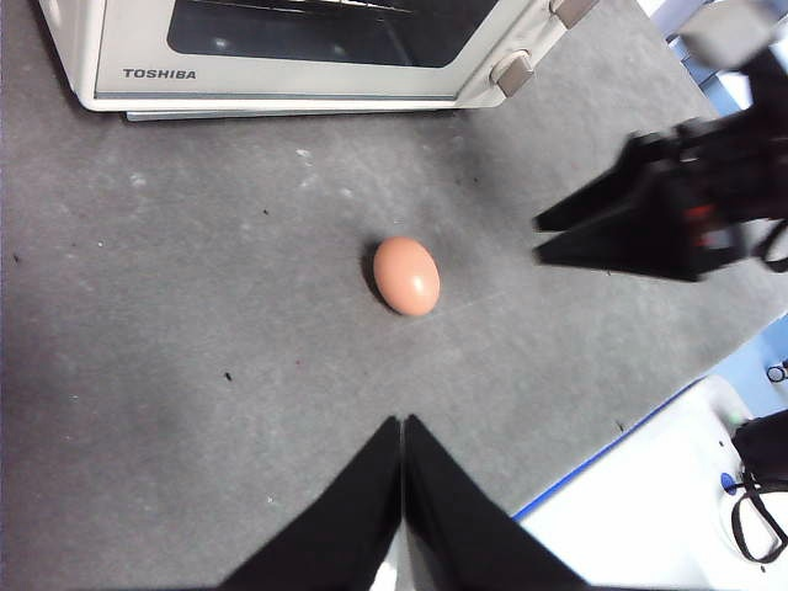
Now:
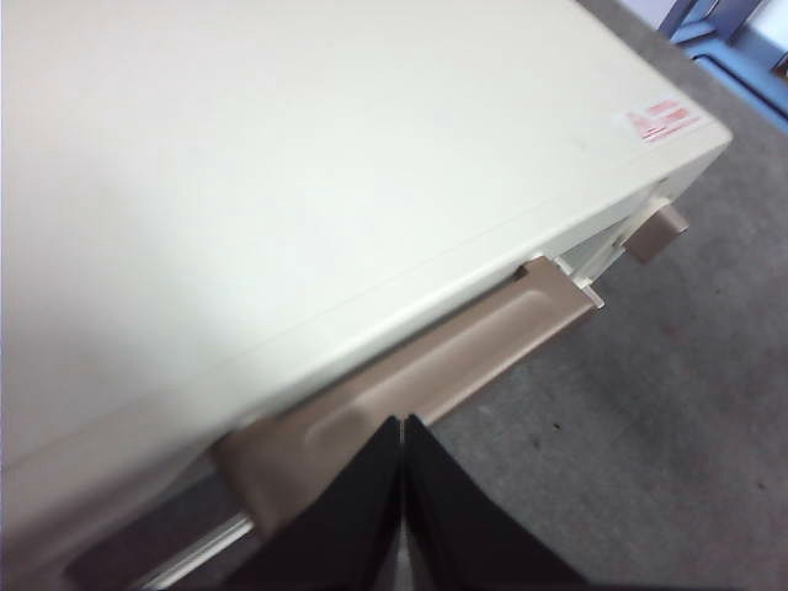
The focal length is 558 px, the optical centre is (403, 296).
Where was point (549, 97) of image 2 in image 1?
out of view
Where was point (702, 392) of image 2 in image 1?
hidden
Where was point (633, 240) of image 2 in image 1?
[565, 6]
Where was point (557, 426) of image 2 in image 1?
[476, 180]
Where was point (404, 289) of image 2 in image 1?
out of view
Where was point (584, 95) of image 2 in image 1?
out of view
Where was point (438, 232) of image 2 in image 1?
out of view
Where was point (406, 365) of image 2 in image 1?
out of view
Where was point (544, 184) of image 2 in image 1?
out of view
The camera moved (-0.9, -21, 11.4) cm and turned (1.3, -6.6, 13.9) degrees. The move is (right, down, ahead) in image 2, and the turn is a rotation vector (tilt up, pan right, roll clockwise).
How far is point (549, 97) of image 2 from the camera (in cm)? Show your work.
Same point in image 1: out of view, so can't triangulate
Estimated depth ≈ 24.9 cm
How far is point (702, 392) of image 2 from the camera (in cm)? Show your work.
Same point in image 1: hidden, so can't triangulate
Estimated depth ≈ 45.6 cm
